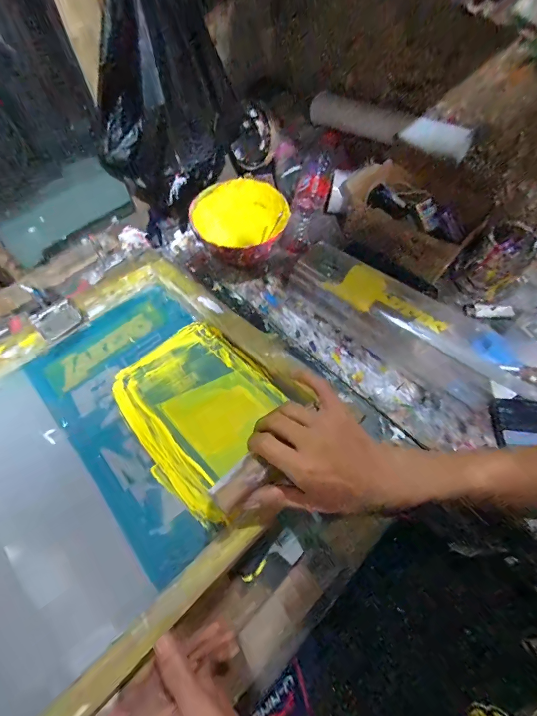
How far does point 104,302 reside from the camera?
0.547 m

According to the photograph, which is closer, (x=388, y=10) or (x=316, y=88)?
(x=388, y=10)

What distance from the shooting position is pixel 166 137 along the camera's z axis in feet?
1.832

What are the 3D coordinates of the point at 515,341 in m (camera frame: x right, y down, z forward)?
(0.387, -0.025, 0.516)

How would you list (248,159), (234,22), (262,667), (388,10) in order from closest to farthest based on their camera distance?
(262,667) < (388,10) < (234,22) < (248,159)

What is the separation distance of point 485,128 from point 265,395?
0.558 metres

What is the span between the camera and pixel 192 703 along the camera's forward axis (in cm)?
26.2

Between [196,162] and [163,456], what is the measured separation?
1.789 ft

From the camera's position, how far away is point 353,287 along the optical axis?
1.897ft

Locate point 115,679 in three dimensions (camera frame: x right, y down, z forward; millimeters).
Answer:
(-128, 270, 275)

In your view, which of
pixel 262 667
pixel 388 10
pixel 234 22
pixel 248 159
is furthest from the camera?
pixel 248 159

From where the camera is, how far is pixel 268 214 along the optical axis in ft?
2.060

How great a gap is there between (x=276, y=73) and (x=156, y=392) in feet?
2.121

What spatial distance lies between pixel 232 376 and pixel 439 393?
302 mm

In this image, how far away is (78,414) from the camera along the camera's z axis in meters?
0.458

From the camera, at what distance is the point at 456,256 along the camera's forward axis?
0.563 meters

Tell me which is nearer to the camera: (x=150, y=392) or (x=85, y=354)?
(x=150, y=392)

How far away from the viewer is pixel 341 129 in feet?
2.171

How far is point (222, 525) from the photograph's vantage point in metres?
0.365

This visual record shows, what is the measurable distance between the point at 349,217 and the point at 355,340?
0.889 feet

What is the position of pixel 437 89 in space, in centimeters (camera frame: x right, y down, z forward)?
(27.5, -43.7, 53.5)

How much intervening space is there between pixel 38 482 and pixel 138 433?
182mm
